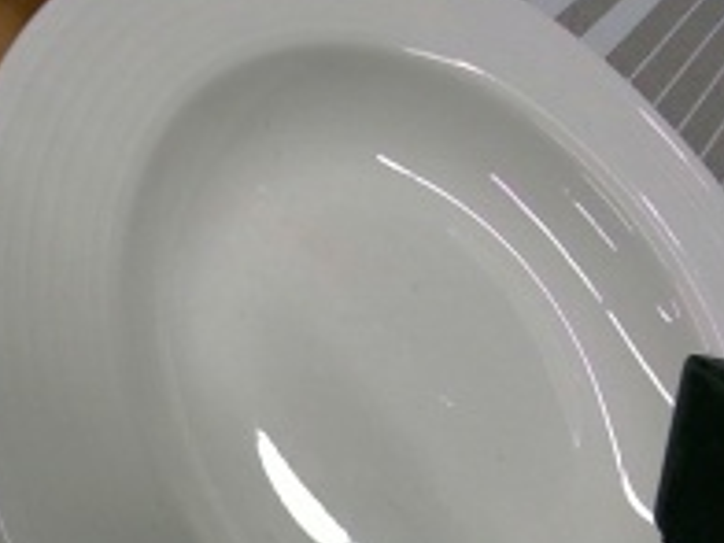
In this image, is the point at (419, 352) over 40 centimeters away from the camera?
no
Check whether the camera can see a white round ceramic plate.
yes
